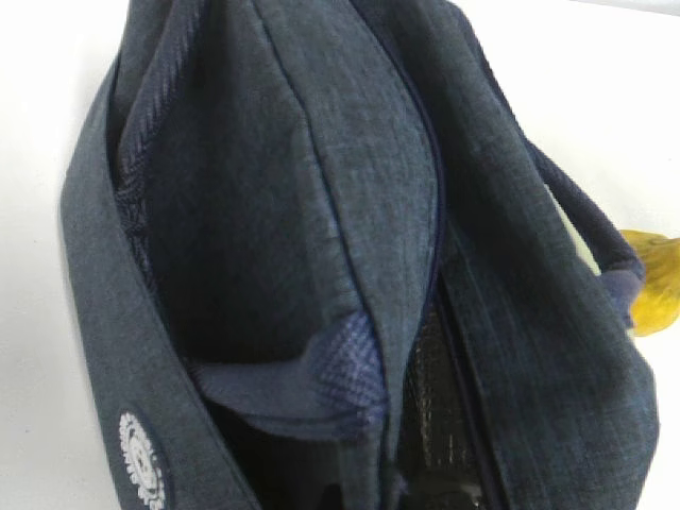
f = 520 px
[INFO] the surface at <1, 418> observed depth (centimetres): 22.8
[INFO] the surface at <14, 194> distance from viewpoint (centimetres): 25.5
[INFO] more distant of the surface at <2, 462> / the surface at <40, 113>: surface at <40, 113>
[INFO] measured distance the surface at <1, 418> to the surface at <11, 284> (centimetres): 5.9
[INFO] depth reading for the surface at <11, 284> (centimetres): 24.3
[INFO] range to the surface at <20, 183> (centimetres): 25.8
